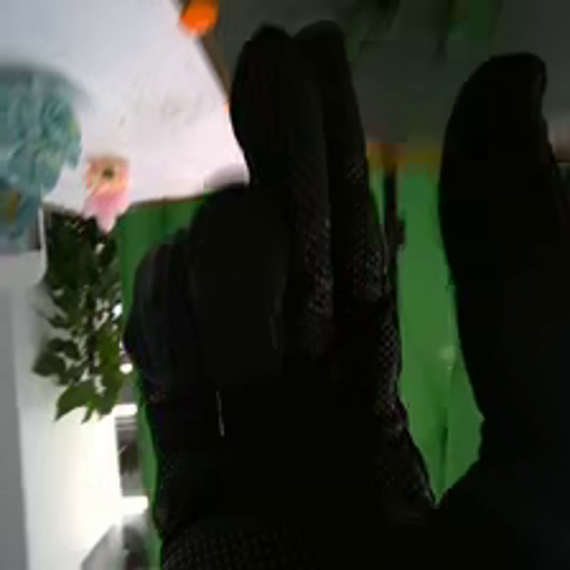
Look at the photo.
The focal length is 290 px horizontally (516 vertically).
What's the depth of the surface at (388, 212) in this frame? 46.6 cm, roughly.
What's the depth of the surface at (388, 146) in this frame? 34.7 cm, roughly.
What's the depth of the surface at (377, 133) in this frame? 30.7 cm, roughly.
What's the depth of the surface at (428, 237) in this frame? 128.7 cm, roughly.
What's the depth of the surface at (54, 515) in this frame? 248.6 cm, roughly.
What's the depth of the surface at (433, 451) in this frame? 134.6 cm, roughly.
